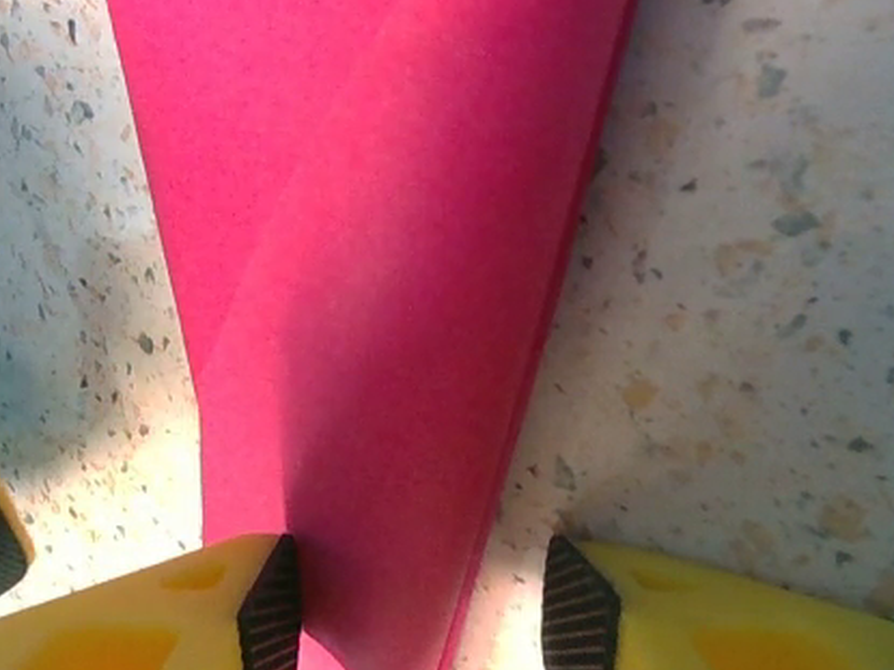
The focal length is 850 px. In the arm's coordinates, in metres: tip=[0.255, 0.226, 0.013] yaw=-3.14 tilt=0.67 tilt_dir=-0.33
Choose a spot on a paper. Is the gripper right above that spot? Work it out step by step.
Paper: pixel (393, 166)
Going straight down, the gripper lands at: (436, 570)
Error right in the image ≈ -0.004 m
Error up in the image ≈ 0.045 m
Image right, in the arm's axes = (cos(yaw), sin(yaw)) = (cos(-3.14), sin(-3.14)) = (-1.000, -0.002)
Image up, in the arm's axes = (-sin(yaw), cos(yaw)) = (0.002, -1.000)
Move = error right · image right + error up · image up = -0.004 · (-1.000, -0.002) + 0.045 · (0.002, -1.000) = (0.004, -0.045) m
Target = tip + move = (0.255, 0.226) + (0.004, -0.045) = (0.259, 0.181) m
Length of the move = √(0.004² + (-0.045)²) = 0.045 m
Lined up (within 0.02 m)? 0.045 ≥ 0.02, so no
